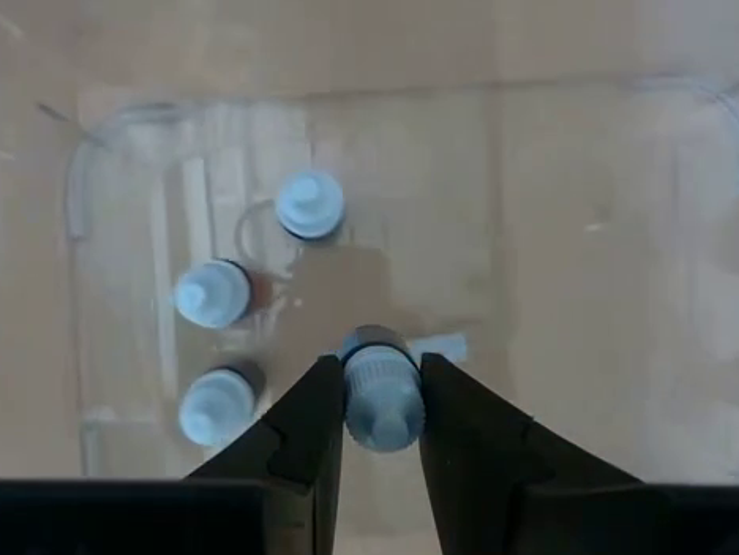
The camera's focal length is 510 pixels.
<question>Given 80 mm, is the spot at pixel (706, 426) nearer the camera than that?
A. No
B. Yes</question>
<answer>A</answer>
<question>Report the point-to-point distance between the spot at pixel (706, 426) and the spot at pixel (416, 223).
A. 254 mm
B. 121 mm
C. 57 mm
D. 27 mm</question>
<answer>B</answer>
<question>I want to know how far the spot at pixel (733, 45) is from the camera.
A. 278 mm
B. 182 mm</question>
<answer>B</answer>
<question>Let me know the depth of the spot at pixel (195, 375).
A. 282 mm
B. 167 mm
C. 99 mm</question>
<answer>B</answer>
<question>What distance separates the spot at pixel (566, 192) from the spot at pixel (733, 45)?
A. 23 mm
B. 42 mm
C. 76 mm
D. 13 mm</question>
<answer>C</answer>
<question>Give me the direct distance from the spot at pixel (479, 215) to the spot at pixel (458, 30).
A. 63 mm
B. 113 mm</question>
<answer>A</answer>
<question>Compute the depth of the spot at pixel (479, 215) in camera coordinates.
A. 261 mm
B. 391 mm
C. 585 mm
D. 175 mm</question>
<answer>D</answer>
<question>Estimate depth: the spot at pixel (416, 223).
A. 252 mm
B. 173 mm
C. 368 mm</question>
<answer>B</answer>
